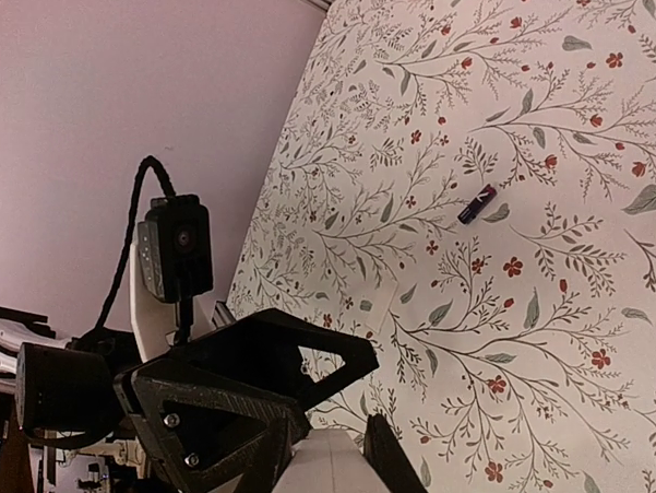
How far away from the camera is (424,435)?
12.14 inches

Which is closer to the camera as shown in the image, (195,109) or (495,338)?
(495,338)

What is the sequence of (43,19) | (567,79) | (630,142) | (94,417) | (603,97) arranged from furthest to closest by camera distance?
(43,19)
(567,79)
(603,97)
(630,142)
(94,417)

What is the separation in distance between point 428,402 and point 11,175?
0.77 metres

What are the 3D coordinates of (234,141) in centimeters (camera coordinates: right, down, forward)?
(-19.5, -21.7, 73.7)

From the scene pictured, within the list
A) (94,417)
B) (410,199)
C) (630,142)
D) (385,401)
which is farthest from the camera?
(410,199)

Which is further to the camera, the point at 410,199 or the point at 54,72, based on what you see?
the point at 54,72

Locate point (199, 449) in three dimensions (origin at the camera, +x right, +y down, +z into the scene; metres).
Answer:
(-0.057, 0.090, 0.142)

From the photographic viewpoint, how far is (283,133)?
0.72m

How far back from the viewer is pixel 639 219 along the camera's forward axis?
197mm

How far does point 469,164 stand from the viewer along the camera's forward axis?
33.6 centimetres

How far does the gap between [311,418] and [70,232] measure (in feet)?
1.85

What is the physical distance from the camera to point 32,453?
9.363ft

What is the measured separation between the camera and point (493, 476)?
24.1 centimetres

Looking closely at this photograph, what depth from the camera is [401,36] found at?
0.47m

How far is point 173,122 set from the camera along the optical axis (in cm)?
66.3

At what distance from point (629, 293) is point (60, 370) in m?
0.37

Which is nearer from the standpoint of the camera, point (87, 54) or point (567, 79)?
point (567, 79)

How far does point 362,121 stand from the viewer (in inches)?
19.74

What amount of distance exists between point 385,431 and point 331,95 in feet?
1.94

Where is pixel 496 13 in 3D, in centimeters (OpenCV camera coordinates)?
(18.9, -25.9, 33.1)

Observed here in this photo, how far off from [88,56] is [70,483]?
417.4cm

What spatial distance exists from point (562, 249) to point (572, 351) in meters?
0.08
